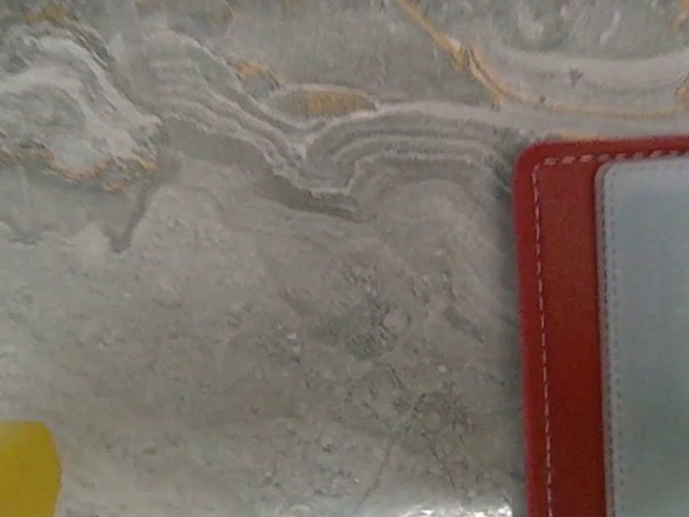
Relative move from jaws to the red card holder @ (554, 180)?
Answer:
0.028m right, 0.032m up and 0.028m forward.
